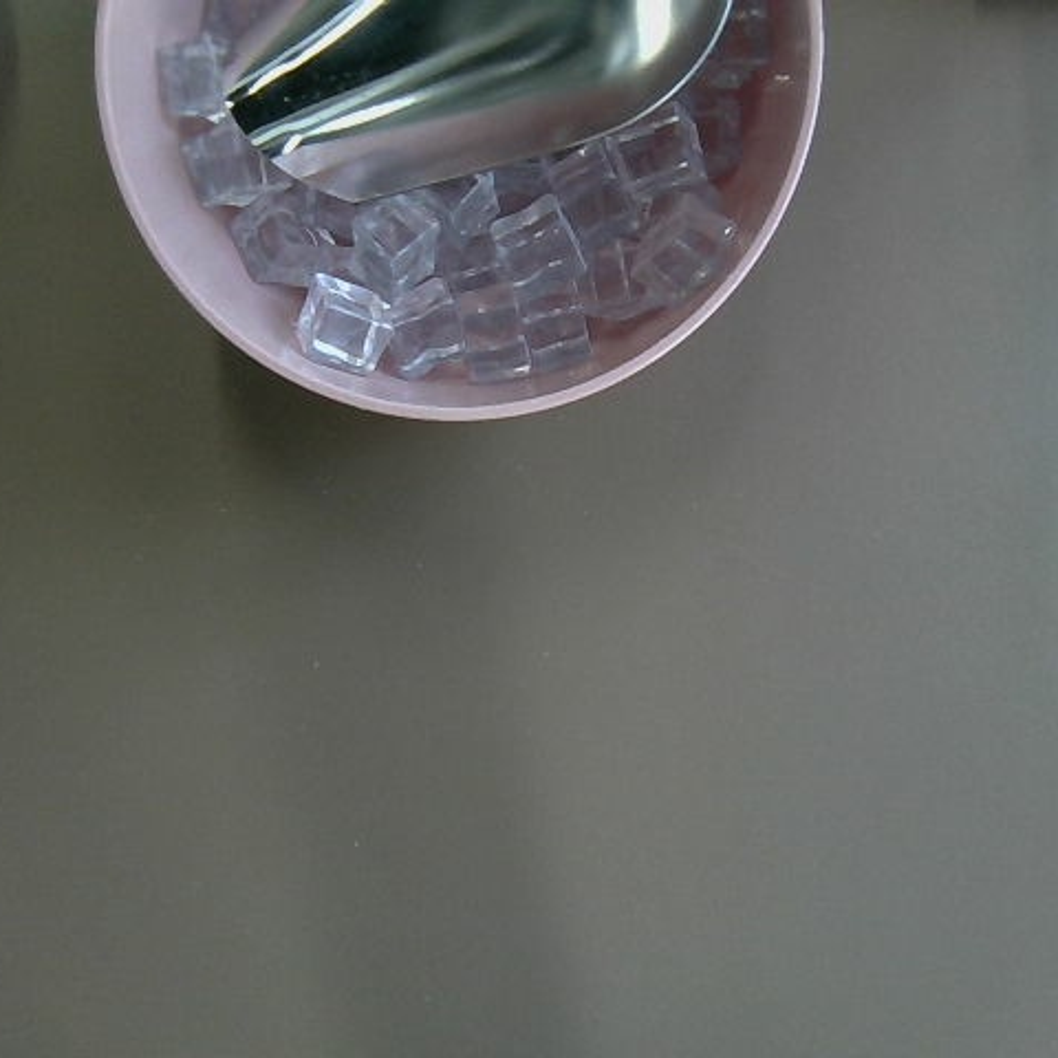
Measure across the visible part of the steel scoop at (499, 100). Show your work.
Physical size: about 12.4 cm
Edges: (228, 100), (662, 100)
Apparent size = 662 - 228 = 434 px
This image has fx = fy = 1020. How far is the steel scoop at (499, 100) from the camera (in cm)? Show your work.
Depth = focal length * physical size / apparent size = 1020 * 12.4 / 434 = 29.1 cm
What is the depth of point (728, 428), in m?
0.369
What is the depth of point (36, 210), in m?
0.373
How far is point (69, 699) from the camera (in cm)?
38.1
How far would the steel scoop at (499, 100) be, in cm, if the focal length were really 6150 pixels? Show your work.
Depth = focal length * physical size / apparent size = 6150 * 12.4 / 434 = 175.7 cm
